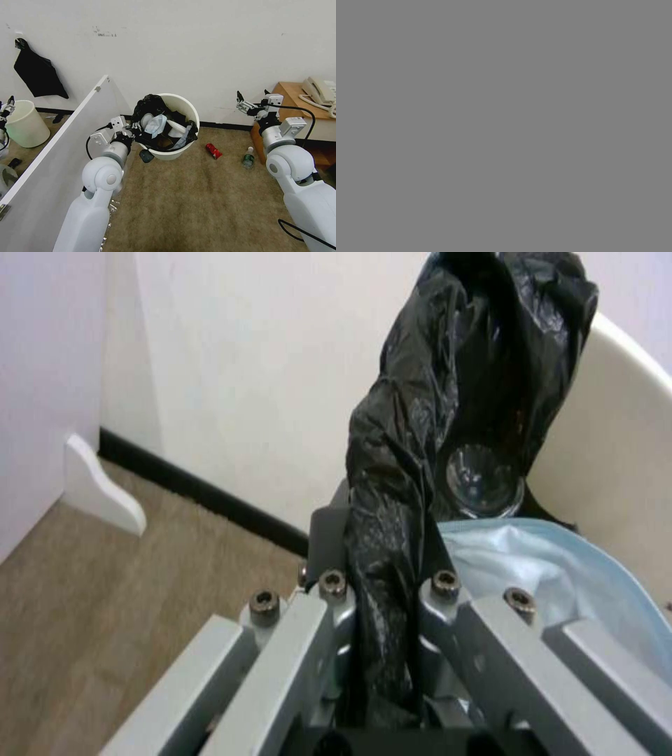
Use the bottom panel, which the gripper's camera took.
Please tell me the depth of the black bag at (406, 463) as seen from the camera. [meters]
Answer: roughly 0.101 m
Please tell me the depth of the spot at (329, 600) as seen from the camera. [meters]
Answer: roughly 0.090 m
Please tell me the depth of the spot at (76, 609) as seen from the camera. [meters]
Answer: roughly 0.515 m
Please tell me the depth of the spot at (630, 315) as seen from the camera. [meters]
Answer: roughly 0.533 m
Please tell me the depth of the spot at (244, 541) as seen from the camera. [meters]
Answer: roughly 0.742 m
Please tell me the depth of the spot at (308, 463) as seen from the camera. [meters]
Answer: roughly 0.686 m
